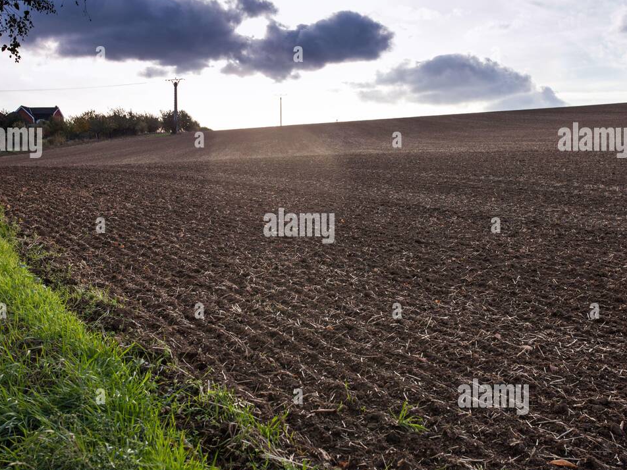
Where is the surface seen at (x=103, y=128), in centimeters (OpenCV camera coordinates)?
(-2514, -1267, 6250)

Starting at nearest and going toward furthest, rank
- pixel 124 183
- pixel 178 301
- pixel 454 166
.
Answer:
pixel 178 301, pixel 124 183, pixel 454 166

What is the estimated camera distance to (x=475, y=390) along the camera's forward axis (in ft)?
16.3

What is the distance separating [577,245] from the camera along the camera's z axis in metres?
10.6

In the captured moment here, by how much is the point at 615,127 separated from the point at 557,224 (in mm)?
30406

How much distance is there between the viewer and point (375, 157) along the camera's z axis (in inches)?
1180

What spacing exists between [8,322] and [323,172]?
20211 mm

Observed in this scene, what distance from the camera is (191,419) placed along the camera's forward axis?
165 inches

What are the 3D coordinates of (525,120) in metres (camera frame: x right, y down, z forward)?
(19.60, -10.58, 49.52)

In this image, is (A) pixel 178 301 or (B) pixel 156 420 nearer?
(B) pixel 156 420

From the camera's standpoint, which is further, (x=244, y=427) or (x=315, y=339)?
(x=315, y=339)

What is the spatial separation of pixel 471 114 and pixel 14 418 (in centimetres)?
5942

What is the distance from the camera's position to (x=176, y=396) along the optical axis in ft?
14.4

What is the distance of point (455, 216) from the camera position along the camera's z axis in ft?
45.1

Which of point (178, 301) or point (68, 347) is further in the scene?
point (178, 301)

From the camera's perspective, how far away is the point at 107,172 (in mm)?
23000

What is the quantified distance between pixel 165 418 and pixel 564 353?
4390 mm

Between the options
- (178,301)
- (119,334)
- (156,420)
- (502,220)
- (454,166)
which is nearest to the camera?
(156,420)

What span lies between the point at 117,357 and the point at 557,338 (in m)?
4.98

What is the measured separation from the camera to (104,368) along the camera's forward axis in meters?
4.48

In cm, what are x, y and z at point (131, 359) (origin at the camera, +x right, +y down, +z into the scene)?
(-182, 125, 514)

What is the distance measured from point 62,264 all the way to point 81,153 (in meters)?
40.8

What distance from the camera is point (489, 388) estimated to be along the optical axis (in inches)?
196
